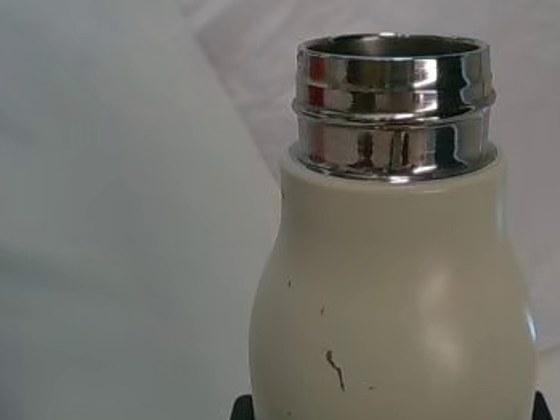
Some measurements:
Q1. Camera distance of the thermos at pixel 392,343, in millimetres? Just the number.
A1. 127

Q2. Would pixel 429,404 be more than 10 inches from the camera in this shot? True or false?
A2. False.

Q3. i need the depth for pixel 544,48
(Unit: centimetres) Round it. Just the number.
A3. 53

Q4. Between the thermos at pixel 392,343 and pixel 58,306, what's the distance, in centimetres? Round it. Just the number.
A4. 20

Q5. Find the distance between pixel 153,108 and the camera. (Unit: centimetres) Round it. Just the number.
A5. 47

